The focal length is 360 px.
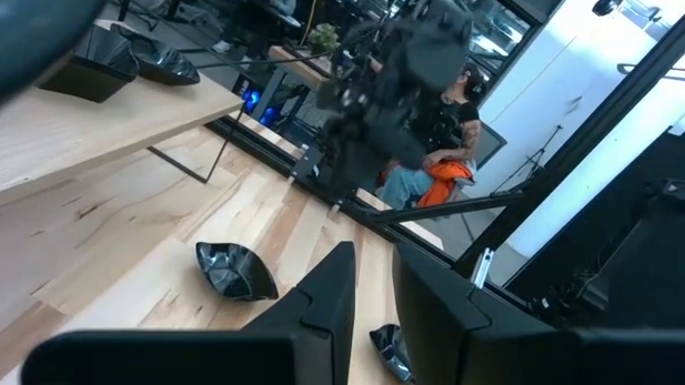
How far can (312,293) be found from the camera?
7.1 centimetres

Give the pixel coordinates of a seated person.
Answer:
[436,161]

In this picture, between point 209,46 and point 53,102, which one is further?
point 209,46

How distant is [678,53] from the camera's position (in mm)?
585

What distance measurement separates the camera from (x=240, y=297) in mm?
392

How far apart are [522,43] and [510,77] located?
1.168 ft

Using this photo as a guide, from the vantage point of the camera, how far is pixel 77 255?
13.59 inches

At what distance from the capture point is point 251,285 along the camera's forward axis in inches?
16.19

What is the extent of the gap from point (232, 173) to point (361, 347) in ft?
1.199

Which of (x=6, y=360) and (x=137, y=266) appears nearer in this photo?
(x=6, y=360)

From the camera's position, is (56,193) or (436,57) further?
(56,193)

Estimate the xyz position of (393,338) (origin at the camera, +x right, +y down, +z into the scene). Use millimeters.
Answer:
(68, 194, 473)

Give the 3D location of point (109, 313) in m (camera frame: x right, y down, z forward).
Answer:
(-0.208, 0.108, 0.317)

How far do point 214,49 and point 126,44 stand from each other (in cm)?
384.0

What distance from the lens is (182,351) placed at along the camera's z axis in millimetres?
35

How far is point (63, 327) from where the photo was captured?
0.287 metres

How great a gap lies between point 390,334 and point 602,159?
3.684m

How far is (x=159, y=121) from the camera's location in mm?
337
